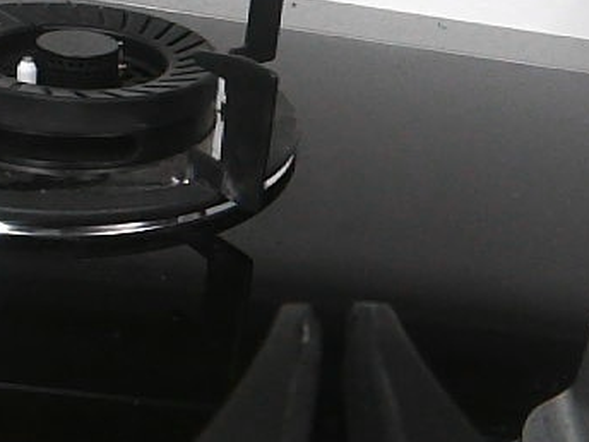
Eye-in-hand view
| farther target (the surface at x=112, y=14, the surface at x=19, y=377) | the surface at x=112, y=14 |
| the surface at x=233, y=161 camera distance | 28 centimetres |
| estimated 3D distance, the surface at x=71, y=365 to the surface at x=112, y=14 | 19 centimetres |
| measured distance the surface at x=363, y=0 to the surface at x=96, y=369 | 41 centimetres |
| Euclidean distance the surface at x=208, y=206 to the surface at x=233, y=161 | 2 centimetres |
| the surface at x=71, y=365 observed depth | 22 centimetres |
